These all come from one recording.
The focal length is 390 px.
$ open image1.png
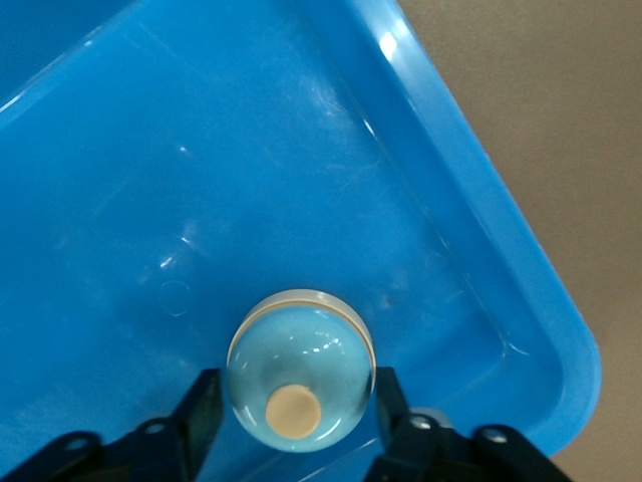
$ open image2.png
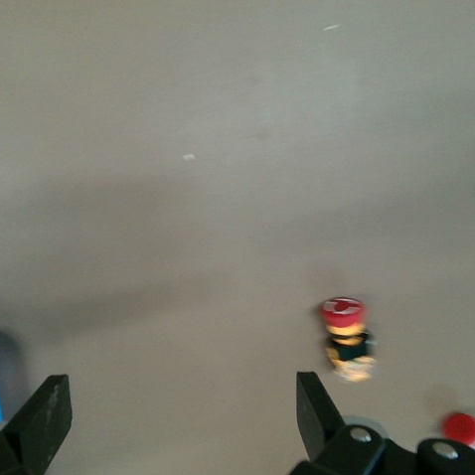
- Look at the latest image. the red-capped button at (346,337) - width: 0.044 meters
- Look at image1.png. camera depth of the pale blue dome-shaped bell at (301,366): 0.138 meters
